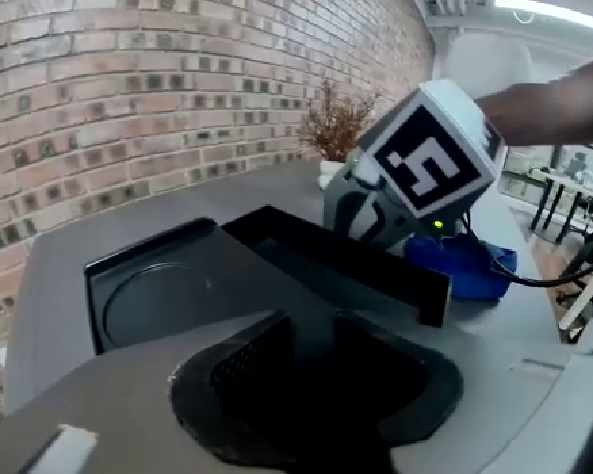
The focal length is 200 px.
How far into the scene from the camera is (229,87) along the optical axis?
562 mm

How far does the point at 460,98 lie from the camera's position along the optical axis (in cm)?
8.9

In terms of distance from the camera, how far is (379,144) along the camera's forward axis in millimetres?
115

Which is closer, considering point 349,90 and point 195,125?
point 195,125

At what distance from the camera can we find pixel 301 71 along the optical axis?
717 millimetres

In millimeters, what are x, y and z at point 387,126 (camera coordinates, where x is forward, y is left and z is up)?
(103, -55, 65)

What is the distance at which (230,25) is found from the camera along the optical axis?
1.443 feet

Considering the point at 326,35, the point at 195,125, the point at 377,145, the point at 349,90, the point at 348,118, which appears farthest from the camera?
the point at 349,90

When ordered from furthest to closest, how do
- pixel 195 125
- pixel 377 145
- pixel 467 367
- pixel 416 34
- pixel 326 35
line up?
pixel 416 34 → pixel 326 35 → pixel 195 125 → pixel 467 367 → pixel 377 145

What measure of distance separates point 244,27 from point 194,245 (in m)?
0.770

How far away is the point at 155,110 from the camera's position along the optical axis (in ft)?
1.469

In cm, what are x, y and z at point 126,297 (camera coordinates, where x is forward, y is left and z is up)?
(13.2, 12.9, -5.0)

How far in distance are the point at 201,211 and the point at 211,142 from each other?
1.169ft

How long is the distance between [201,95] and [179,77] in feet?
0.285

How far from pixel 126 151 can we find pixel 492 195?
3.770 ft

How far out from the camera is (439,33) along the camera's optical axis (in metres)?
1.565

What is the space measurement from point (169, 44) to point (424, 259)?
2.557 ft

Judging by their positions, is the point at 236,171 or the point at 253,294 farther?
the point at 236,171

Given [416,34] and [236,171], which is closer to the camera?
[236,171]

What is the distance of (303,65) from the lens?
2.329 ft

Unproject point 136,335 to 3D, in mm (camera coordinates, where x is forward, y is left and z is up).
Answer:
(110, 102, -66)

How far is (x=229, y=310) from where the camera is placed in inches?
5.22

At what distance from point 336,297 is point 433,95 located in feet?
0.672
